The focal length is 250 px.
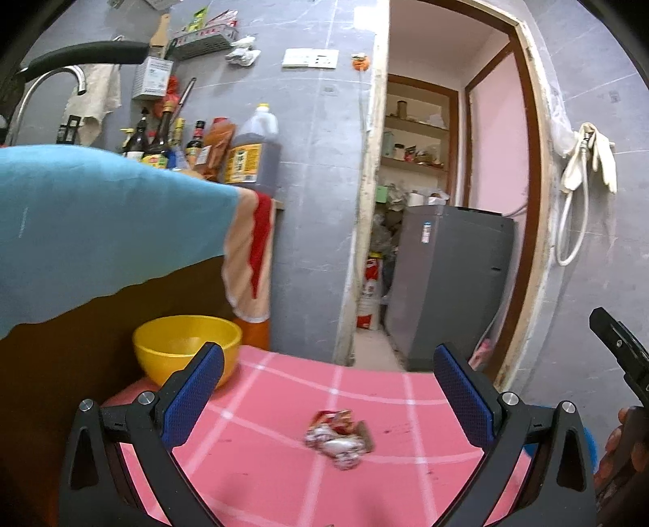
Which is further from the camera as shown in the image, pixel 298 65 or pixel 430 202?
pixel 430 202

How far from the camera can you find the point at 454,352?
90 mm

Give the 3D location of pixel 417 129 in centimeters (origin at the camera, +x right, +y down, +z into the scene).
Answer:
(77.2, -121.6, 175.6)

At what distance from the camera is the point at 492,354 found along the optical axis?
881mm

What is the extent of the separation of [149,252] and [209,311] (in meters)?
0.209

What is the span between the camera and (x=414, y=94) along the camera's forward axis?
5.480ft

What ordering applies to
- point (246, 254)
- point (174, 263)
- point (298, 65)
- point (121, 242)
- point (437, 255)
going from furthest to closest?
point (437, 255) > point (298, 65) > point (246, 254) > point (174, 263) > point (121, 242)

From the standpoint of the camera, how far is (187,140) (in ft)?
2.000

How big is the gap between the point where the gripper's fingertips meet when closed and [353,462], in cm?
15.8

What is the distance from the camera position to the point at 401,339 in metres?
1.274

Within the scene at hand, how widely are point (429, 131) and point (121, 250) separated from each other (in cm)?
223.2

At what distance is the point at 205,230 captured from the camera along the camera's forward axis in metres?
0.303

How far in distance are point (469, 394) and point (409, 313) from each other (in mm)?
1233

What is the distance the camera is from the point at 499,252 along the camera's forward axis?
1.027 m

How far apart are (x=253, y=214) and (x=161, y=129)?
399 millimetres

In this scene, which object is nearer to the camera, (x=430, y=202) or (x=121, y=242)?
(x=121, y=242)

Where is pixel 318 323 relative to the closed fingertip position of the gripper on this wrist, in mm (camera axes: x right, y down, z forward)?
(-23, 116, 616)

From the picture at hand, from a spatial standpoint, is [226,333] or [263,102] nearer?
[226,333]

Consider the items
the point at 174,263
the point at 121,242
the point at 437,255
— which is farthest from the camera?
the point at 437,255

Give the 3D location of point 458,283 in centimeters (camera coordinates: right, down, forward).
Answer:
(62.5, 4.6, 106.1)

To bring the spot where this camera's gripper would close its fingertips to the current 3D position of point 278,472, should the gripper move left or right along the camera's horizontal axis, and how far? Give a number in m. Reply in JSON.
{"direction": "left", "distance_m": 0.042}

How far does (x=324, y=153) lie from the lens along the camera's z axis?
0.642 meters

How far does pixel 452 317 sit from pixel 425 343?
188 millimetres

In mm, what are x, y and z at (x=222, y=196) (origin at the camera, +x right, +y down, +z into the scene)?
(-140, -104, 307)

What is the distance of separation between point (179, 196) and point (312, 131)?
54.1cm

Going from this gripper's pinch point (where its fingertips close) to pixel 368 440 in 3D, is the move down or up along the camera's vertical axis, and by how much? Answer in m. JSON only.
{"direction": "down", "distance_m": 0.139}

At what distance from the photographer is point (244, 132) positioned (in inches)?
19.93
